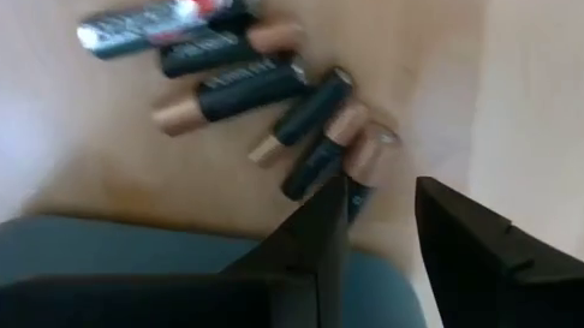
Q: Shifting the gripper to the camera's left: is that moving closer to the small battery at [170, 21]?
A: yes
Q: Suppose a hand presses on the camera-view left side of the small battery at [170, 21] and shoves it sideways; will the small battery at [170, 21] go away from the gripper or toward the gripper?
A: toward the gripper
